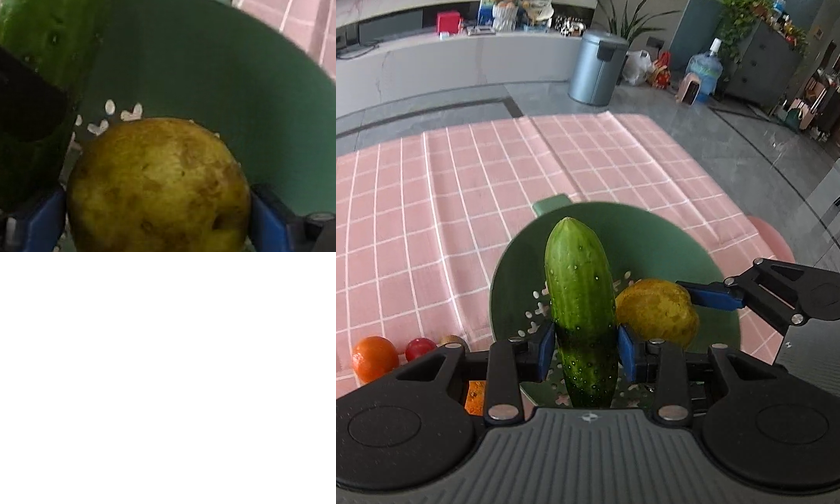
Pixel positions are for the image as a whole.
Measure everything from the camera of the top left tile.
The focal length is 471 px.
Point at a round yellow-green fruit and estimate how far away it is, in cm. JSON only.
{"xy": [158, 207], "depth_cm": 11.8}
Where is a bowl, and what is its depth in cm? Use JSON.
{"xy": [227, 59], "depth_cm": 24.9}
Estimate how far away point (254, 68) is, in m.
0.245
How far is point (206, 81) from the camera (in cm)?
25.8
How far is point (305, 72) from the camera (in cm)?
22.8
